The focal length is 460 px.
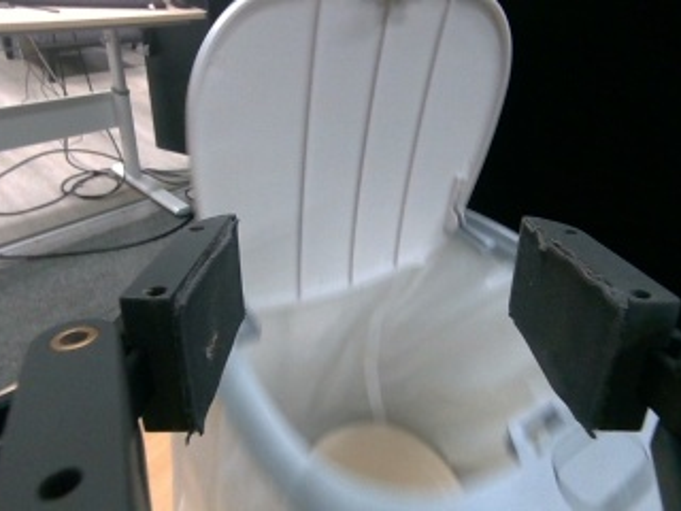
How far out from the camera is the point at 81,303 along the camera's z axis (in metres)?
1.41

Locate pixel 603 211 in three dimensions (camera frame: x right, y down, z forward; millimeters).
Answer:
(405, -67, 701)

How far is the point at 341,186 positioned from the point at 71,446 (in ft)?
0.58

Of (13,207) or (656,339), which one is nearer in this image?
(656,339)

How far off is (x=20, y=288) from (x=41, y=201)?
553mm

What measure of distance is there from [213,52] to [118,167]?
220.0 cm

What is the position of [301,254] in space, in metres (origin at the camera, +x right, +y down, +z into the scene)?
(-0.019, 0.000, 0.227)

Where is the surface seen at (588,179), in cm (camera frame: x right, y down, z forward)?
(37.8, -11.5, 69.4)

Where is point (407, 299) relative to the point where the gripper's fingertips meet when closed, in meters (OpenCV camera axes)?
(0.030, 0.025, 0.179)

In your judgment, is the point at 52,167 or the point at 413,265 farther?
the point at 52,167

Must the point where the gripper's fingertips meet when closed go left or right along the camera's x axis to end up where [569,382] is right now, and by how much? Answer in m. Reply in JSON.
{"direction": "right", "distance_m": 0.032}

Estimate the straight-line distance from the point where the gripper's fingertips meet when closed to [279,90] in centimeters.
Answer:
9.8

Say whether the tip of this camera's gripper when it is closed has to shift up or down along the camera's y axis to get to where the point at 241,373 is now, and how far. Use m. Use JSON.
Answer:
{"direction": "down", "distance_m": 0.041}

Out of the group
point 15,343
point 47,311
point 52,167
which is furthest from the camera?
point 52,167

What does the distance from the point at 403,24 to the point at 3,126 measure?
183.4 centimetres

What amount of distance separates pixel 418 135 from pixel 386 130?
0.02 m

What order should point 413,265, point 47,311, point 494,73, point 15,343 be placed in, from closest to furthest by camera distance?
point 494,73 → point 413,265 → point 15,343 → point 47,311

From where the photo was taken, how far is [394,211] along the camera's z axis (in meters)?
0.25

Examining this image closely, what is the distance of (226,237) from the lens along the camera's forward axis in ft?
0.33

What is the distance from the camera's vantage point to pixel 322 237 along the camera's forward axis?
23.0 cm

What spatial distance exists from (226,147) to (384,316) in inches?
6.24

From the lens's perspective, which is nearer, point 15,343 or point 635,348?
point 635,348

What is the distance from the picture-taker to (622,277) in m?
0.08

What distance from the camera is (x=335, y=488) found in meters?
0.14

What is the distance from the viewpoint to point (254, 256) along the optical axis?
20.9cm

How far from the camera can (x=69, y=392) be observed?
0.06m

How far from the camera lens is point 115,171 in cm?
205.9
